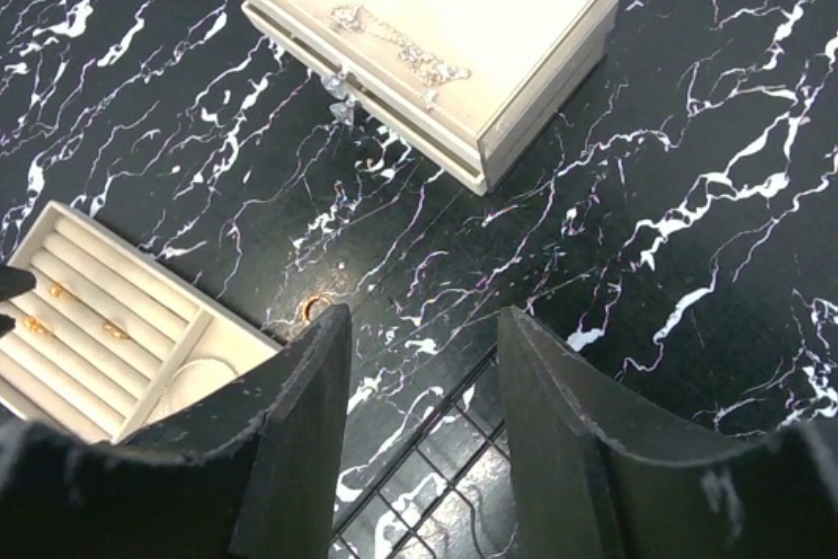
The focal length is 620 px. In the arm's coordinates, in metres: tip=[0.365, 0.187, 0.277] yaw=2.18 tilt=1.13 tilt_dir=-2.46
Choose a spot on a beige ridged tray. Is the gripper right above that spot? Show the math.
Beige ridged tray: at (115, 346)
Going straight down, the gripper lands at: (485, 371)
Gap right in the picture ≈ -0.260 m
Gap up in the picture ≈ 0.019 m
Picture right, in the arm's axes = (cos(yaw), sin(yaw)) = (cos(2.18), sin(2.18)) = (-0.572, 0.820)
Picture up, in the arm's axes = (-sin(yaw), cos(yaw)) = (-0.820, -0.572)
Move = gap right * picture right + gap up * picture up = -0.260 * (-0.572, 0.820) + 0.019 * (-0.820, -0.572) = (0.133, -0.224) m
New position = tip + move = (0.365, 0.187) + (0.133, -0.224) = (0.498, -0.037) m
Length of the move = sqrt(0.133^2 + (-0.224)^2) = 0.261 m
Lined up (within 0.02 m)? 0.261 >= 0.02, so no
